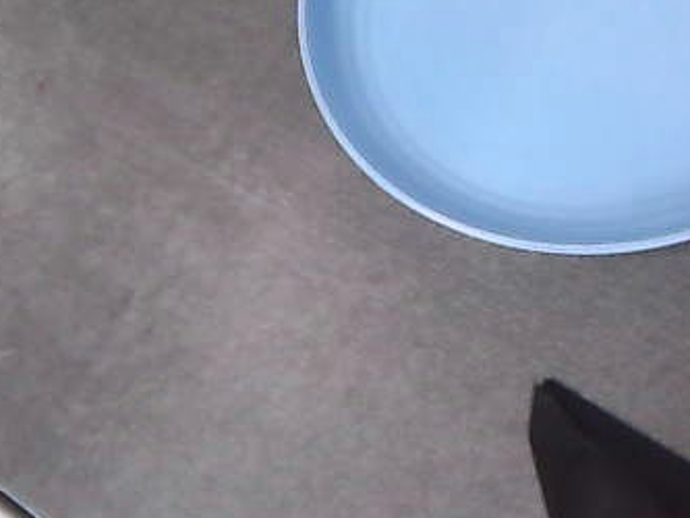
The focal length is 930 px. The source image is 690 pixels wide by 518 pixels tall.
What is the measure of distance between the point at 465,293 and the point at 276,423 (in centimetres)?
8.1

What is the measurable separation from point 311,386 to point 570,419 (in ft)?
0.75

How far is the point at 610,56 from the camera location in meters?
0.34

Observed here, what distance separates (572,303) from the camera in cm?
32.2

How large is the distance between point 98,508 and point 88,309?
7.5 centimetres

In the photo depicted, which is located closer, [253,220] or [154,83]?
[253,220]

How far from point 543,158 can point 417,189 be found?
0.04 metres

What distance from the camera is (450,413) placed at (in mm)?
323

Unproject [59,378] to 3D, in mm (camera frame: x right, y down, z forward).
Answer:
(-112, 47, 361)

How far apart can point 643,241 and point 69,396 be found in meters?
0.21

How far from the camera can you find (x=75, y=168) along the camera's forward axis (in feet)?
1.26

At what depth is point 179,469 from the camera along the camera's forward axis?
0.34 meters

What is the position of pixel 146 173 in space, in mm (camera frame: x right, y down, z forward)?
(-81, -35, 374)

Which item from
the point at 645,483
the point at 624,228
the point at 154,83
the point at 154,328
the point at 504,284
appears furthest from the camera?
the point at 154,83

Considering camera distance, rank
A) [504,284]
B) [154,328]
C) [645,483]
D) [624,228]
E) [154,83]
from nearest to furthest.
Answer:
[645,483], [624,228], [504,284], [154,328], [154,83]

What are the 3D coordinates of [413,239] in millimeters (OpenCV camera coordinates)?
(24, -7, 341)

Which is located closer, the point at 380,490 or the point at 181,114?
the point at 380,490

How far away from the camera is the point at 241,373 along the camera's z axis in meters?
0.34

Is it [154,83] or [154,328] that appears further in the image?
[154,83]

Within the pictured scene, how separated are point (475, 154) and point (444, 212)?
0.106 feet

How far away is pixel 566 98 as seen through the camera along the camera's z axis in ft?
1.11

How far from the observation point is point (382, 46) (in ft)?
1.17

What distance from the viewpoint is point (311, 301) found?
1.129 feet
